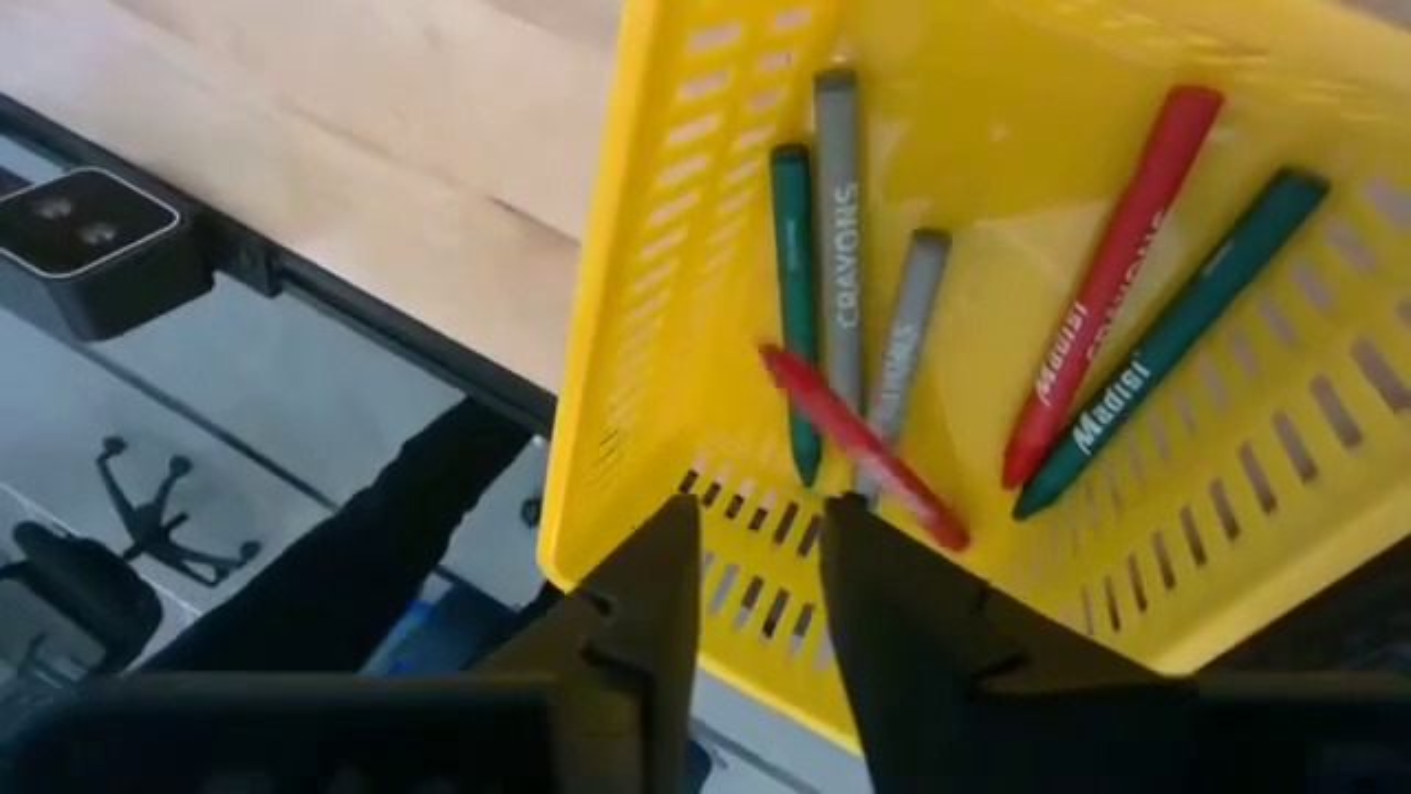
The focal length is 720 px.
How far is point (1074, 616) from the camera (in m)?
0.140
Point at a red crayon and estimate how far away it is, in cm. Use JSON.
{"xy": [1193, 102], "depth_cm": 11.1}
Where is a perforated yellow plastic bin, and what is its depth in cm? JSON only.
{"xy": [1242, 497], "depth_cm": 10.8}
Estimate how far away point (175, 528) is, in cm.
262.7
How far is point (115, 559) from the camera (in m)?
2.403
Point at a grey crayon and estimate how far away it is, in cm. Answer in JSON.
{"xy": [834, 84], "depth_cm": 13.1}
